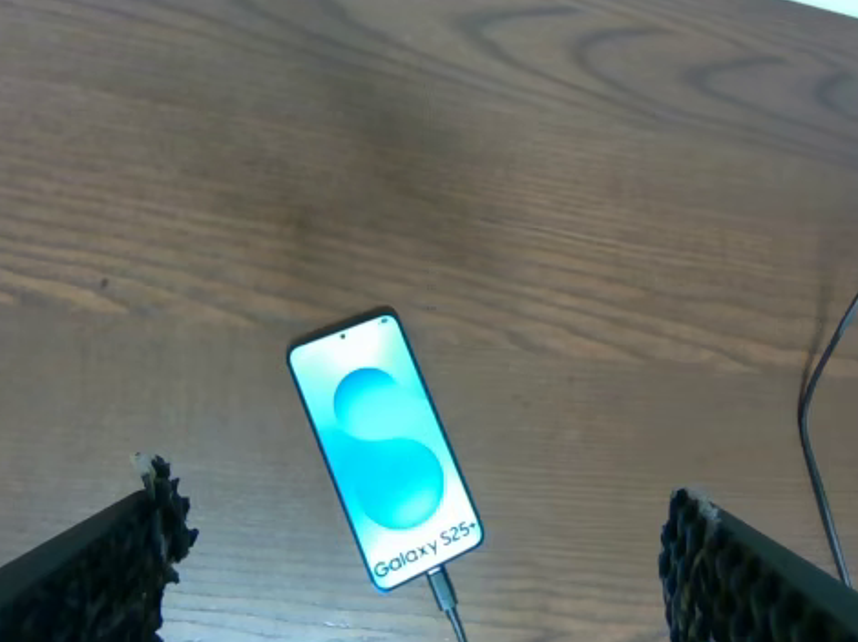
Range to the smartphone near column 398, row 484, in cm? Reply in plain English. The camera sees the smartphone near column 398, row 484 at a depth of 36.4 centimeters.
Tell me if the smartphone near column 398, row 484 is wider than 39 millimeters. Yes.
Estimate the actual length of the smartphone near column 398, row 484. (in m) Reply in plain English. From one end to the other, the smartphone near column 398, row 484 is roughly 0.160 meters.
